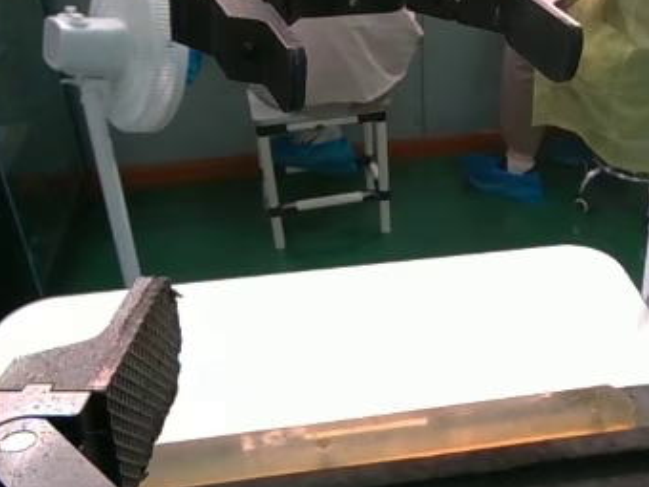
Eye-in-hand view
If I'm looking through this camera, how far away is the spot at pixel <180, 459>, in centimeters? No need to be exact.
It's about 59 centimeters away.
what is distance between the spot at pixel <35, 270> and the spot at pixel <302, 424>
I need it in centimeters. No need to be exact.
Best guess: 154 centimeters.
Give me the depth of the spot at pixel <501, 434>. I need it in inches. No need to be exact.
Somewhere near 23 inches.
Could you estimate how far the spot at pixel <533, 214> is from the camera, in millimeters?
About 2504 millimeters from the camera.
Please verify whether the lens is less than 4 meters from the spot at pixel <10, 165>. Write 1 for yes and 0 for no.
1
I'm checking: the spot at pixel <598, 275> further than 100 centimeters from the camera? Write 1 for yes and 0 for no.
0
